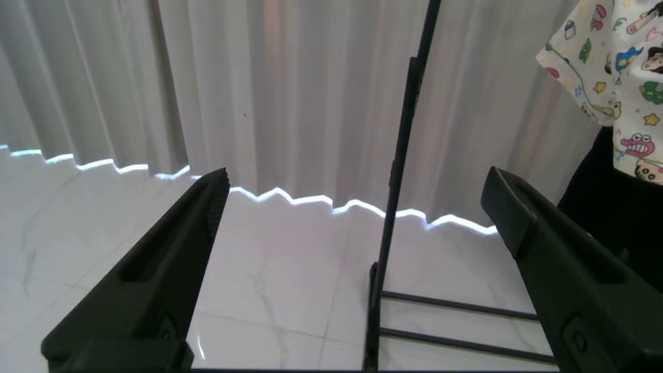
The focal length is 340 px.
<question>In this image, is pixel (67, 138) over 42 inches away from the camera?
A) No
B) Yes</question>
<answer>B) Yes</answer>
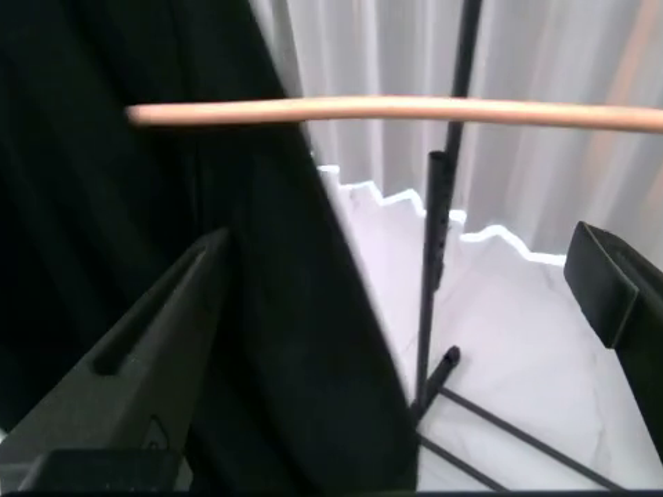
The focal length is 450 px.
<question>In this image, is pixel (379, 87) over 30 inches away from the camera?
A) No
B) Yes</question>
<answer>B) Yes</answer>
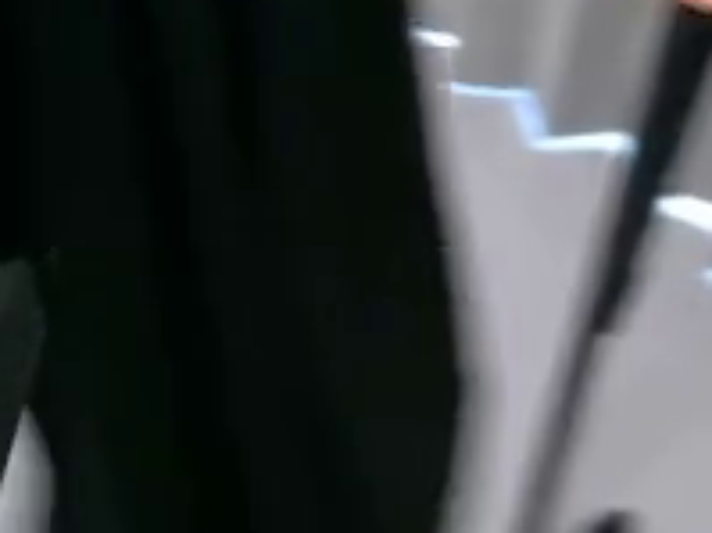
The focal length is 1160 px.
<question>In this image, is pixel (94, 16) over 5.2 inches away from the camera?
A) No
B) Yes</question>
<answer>B) Yes</answer>
